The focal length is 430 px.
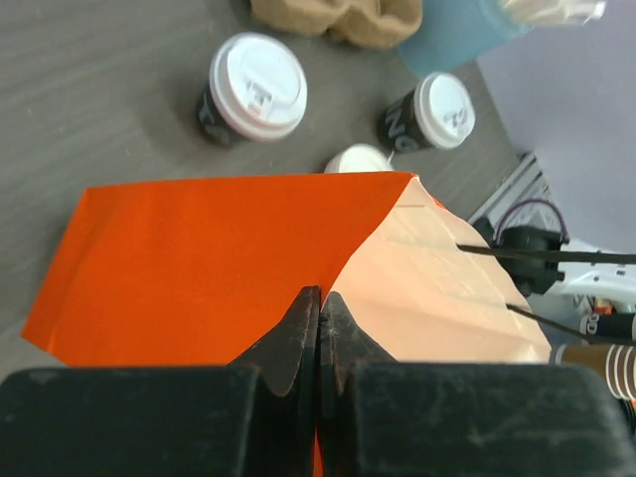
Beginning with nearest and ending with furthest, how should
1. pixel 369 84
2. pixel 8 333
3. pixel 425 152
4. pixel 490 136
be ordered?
pixel 8 333
pixel 369 84
pixel 425 152
pixel 490 136

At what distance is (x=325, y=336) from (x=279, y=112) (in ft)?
0.997

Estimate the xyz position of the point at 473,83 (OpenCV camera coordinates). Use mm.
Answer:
(261, -259, 712)

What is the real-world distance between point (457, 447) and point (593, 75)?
791mm

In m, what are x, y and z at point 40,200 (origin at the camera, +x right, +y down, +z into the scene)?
(-0.228, -0.031, 0.354)

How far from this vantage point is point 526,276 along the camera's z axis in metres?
0.507

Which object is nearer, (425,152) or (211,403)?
(211,403)

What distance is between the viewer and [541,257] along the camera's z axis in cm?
49.4

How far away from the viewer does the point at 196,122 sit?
43.5cm

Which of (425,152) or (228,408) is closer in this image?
(228,408)

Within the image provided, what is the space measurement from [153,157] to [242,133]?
101mm

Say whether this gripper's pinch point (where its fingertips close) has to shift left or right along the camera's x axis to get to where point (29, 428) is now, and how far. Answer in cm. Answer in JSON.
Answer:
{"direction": "left", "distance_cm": 2.1}

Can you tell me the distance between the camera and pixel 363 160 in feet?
1.635

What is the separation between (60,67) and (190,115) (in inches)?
4.53

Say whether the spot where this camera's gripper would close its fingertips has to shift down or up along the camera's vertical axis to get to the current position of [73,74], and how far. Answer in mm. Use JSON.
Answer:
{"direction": "up", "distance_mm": 162}

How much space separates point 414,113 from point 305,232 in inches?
14.52

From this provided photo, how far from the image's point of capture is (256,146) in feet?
1.548

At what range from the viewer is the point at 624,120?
0.654 meters

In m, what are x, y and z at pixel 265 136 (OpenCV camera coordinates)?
(-0.045, -0.088, 0.374)

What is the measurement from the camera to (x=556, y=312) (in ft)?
2.591

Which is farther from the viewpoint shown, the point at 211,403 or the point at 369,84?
the point at 369,84

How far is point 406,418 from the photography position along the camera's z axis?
0.031 metres

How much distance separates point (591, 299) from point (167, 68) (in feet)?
2.961

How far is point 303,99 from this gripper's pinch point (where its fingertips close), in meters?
0.276

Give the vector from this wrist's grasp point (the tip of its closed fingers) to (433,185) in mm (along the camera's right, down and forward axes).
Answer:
(171, -97, 483)

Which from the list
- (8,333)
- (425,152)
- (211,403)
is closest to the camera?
(211,403)

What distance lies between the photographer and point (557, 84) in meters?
0.691
